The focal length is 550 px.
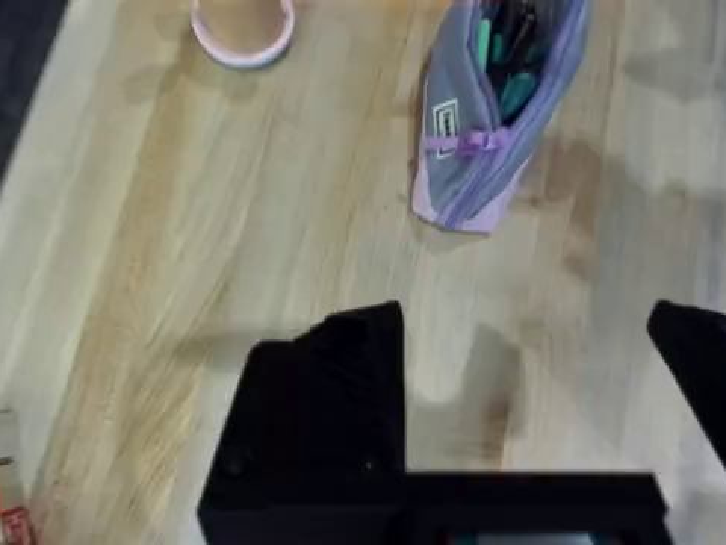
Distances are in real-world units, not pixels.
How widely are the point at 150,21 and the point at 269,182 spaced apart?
165 mm

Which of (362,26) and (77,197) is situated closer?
(77,197)

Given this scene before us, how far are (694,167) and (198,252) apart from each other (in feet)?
1.37

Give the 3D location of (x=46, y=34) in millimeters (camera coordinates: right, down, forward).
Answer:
(-723, -546, 1325)

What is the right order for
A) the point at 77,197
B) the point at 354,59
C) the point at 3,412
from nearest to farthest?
the point at 3,412 → the point at 77,197 → the point at 354,59

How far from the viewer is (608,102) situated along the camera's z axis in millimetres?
464

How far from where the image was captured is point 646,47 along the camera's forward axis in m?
0.48

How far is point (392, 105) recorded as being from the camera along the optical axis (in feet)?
1.49

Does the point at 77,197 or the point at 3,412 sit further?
the point at 77,197

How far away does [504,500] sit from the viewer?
0.09 m

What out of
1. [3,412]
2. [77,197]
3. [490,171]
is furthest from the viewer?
[77,197]

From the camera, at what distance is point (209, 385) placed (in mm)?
409

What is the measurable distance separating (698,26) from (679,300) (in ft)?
0.84

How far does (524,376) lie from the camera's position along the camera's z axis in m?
0.42

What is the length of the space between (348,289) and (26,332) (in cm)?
23.2

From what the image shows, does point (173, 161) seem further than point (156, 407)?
Yes

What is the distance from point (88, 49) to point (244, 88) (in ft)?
0.41

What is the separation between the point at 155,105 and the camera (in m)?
0.45

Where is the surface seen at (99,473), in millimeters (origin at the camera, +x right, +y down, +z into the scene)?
(-183, 140, 396)

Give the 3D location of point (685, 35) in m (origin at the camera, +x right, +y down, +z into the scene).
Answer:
(0.292, -0.214, 0.480)

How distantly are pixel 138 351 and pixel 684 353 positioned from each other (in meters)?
0.36

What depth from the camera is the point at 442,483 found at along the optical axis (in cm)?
9.9

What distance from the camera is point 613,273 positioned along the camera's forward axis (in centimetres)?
43.4
